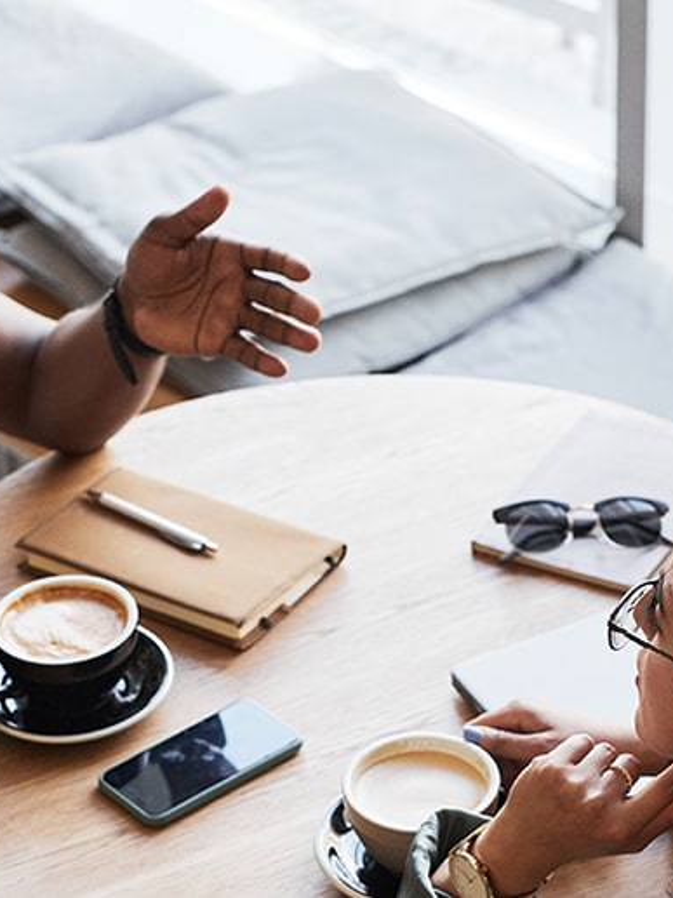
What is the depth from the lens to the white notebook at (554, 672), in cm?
187.7
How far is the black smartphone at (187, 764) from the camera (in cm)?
181.0
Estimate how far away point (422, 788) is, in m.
1.71
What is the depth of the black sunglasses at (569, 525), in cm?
205.1
